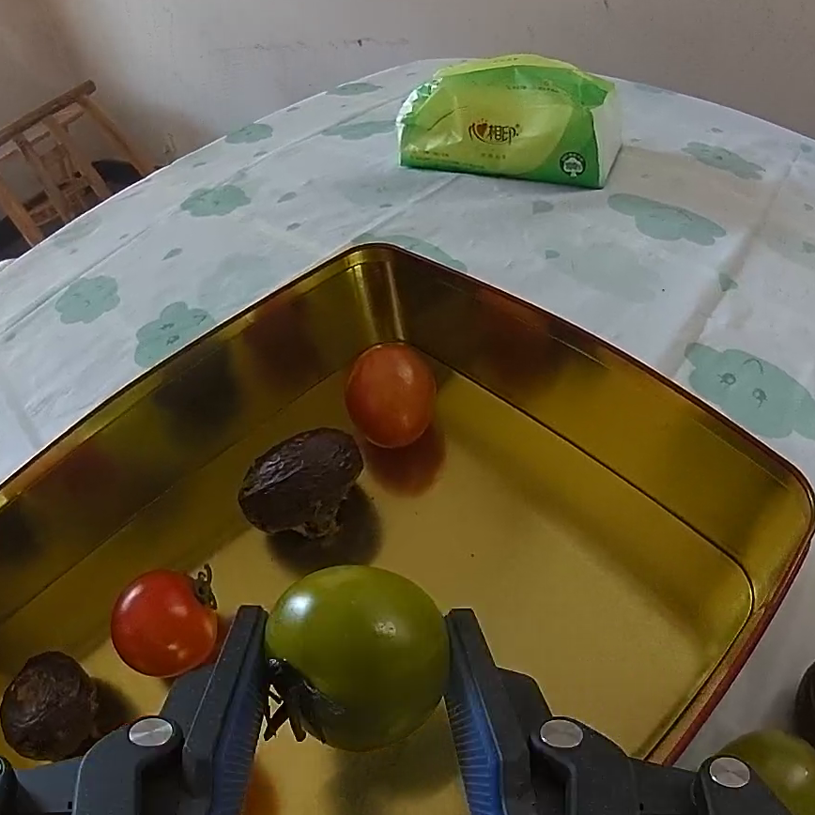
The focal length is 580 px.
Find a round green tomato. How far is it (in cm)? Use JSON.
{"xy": [358, 659], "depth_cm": 9.8}
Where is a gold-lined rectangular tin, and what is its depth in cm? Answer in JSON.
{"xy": [680, 457], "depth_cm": 14.3}
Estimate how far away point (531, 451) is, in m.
0.189
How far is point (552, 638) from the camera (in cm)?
14.9
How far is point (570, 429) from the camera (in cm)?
18.2
